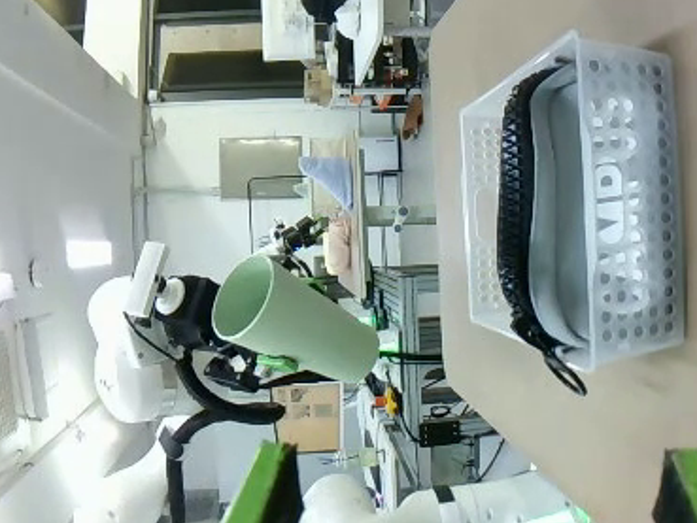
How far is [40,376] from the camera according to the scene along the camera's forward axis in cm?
368.1

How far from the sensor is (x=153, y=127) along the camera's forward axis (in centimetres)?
557.2

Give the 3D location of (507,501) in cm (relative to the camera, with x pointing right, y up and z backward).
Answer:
(24.4, -37.9, -102.0)

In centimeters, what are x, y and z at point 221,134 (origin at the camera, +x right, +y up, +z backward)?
(-106.6, 104.6, -561.9)

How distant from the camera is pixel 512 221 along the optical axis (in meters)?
0.52

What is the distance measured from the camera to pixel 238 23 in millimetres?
5214

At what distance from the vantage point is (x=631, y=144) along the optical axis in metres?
0.41

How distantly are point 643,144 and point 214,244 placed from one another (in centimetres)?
556.3

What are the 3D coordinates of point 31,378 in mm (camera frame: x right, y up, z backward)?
(-1792, -649, -3567)

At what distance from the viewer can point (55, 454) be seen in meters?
3.67

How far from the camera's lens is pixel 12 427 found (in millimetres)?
3268

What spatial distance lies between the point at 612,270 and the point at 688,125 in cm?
12.9

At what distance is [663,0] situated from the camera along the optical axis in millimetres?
449

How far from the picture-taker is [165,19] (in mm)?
5156
